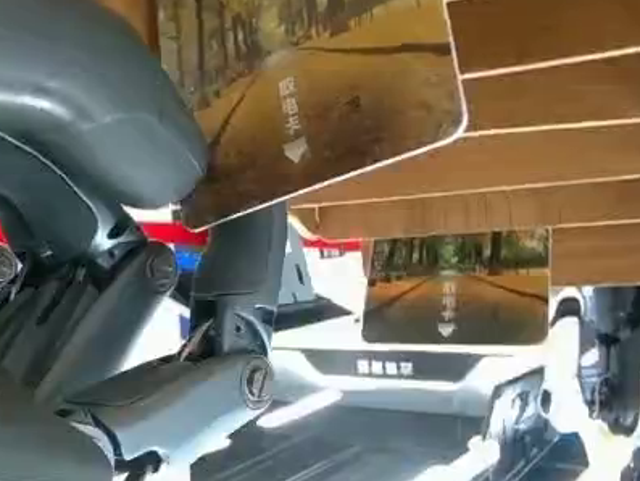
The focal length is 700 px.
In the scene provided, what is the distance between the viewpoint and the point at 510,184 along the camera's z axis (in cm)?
20.6

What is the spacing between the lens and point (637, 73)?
16.9 cm

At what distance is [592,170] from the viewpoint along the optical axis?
19.7 cm

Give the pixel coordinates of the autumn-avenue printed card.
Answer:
[313,49]

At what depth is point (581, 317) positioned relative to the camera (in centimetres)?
201.9

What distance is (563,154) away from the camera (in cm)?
20.1

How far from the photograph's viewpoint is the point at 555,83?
17.7 cm
